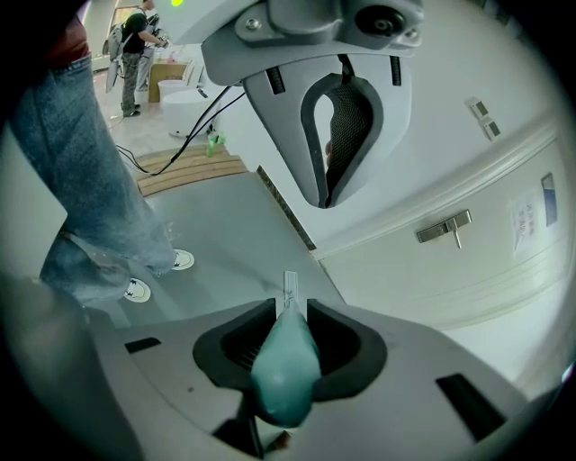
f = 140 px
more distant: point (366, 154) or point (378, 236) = point (378, 236)
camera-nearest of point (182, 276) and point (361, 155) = point (361, 155)
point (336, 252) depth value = 120.8 centimeters
